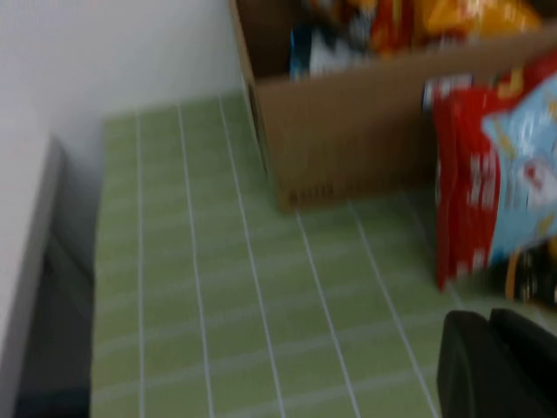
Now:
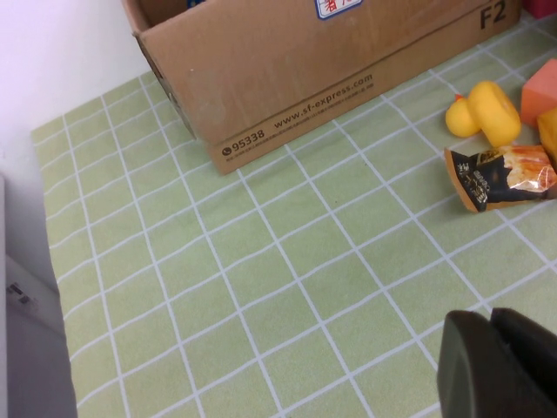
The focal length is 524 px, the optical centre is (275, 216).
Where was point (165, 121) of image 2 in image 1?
[236, 148]
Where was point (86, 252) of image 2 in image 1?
[133, 252]
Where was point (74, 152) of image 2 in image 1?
[141, 153]
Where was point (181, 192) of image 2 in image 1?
[237, 219]
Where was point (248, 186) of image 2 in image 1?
[304, 231]
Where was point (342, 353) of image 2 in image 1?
out of view
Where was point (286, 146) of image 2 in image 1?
[348, 204]
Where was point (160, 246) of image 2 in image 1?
[206, 267]
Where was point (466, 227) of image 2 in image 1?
hidden
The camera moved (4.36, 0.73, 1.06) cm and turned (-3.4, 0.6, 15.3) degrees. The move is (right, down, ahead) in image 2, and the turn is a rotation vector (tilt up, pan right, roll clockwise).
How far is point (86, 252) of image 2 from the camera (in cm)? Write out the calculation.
Match in image 1: (133, 252)
Lens distortion: small
With the camera's turn undone = (133, 252) rotated by (3.4, -0.6, -15.3) degrees = (138, 258)
Shift in x = 138 - 86 = 52 px
Pixels from centre = 138 - 275 = -137 px
Depth = (focal length * move right - pixels from centre * move ahead) / shift = (524 * 4.36 - (-137) * 1.06) / 52 = (2284.64 - (-145.22)) / 52 = 2429.86 / 52 = 46.7 cm
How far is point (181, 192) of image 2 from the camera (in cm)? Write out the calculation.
Match in image 1: (237, 219)
Lens distortion: small
With the camera's turn undone = (237, 219) rotated by (3.4, -0.6, -15.3) degrees = (230, 199)
Shift in x = 230 - 181 = 49 px
Pixels from centre = 230 - 275 = -45 px
Depth = (focal length * move right - pixels from centre * move ahead) / shift = (524 * 4.36 - (-45) * 1.06) / 49 = (2284.64 - (-47.7)) / 49 = 2332.34 / 49 = 47.6 cm
